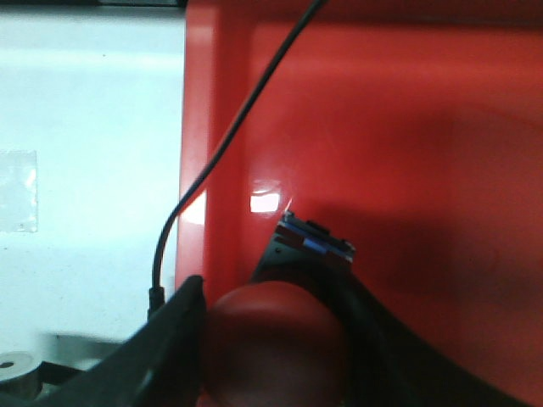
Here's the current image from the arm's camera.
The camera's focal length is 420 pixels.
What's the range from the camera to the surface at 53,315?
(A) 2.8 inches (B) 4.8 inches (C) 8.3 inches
(C) 8.3 inches
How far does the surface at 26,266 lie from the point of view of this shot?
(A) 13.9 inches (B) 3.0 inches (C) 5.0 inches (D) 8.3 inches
(D) 8.3 inches
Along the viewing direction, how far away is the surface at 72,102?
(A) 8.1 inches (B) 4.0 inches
(A) 8.1 inches
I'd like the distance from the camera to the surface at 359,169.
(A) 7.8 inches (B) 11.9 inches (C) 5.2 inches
(A) 7.8 inches
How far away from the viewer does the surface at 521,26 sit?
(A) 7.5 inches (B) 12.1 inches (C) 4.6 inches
(A) 7.5 inches
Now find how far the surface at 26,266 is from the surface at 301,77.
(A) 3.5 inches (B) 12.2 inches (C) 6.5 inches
(C) 6.5 inches
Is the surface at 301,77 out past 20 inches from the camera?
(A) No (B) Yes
(A) No
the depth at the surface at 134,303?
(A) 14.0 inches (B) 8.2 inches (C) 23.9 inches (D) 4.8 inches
(B) 8.2 inches
